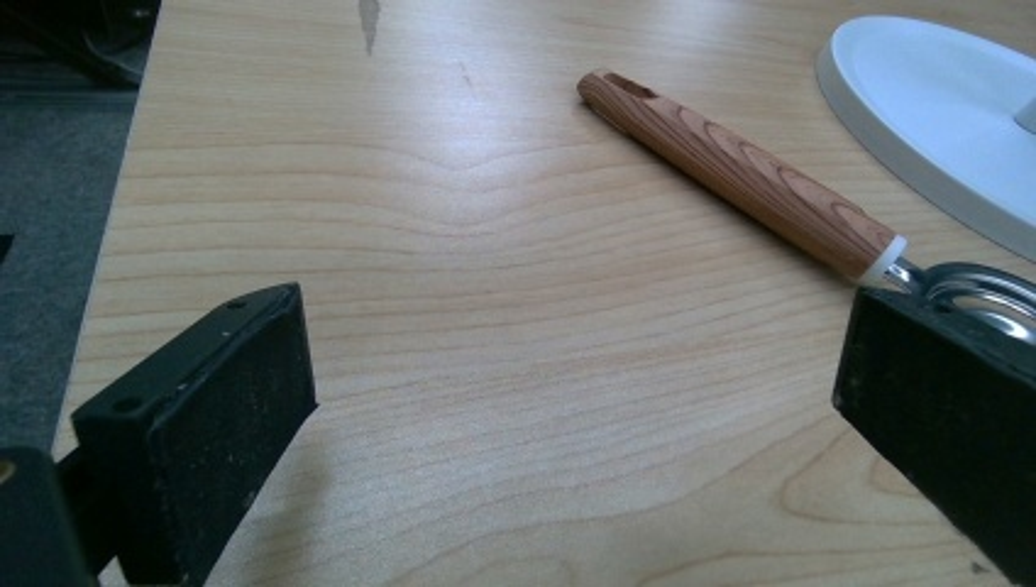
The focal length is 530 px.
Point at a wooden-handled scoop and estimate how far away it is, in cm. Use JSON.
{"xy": [822, 223], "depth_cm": 16.4}
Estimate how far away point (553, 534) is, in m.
0.11
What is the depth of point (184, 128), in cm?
15.6
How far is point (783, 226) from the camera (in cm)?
17.2
